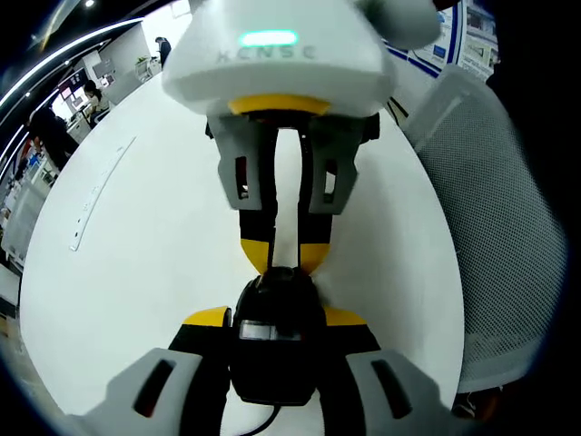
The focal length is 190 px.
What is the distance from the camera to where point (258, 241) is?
0.131 meters

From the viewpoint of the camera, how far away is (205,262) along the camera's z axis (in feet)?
0.574

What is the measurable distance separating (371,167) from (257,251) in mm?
189

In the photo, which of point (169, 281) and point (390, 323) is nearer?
point (390, 323)

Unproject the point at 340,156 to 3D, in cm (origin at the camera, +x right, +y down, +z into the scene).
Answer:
(3.3, -3.6, 9.8)

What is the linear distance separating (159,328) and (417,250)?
280mm

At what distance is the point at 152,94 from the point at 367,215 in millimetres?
886

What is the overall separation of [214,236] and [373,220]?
169mm

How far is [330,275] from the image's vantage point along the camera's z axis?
0.164 meters

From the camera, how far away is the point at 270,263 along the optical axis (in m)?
0.146

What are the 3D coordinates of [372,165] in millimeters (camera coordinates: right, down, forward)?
(122, -75, 229)

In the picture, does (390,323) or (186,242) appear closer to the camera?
(390,323)

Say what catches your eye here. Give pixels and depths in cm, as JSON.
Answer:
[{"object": "tape measure", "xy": [274, 349], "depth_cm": 6.8}]

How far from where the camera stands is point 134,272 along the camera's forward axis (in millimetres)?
170

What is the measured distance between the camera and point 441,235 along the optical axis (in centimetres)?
17.3

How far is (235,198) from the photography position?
119 mm

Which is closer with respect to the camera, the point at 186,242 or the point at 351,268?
the point at 351,268

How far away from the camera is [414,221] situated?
185 millimetres
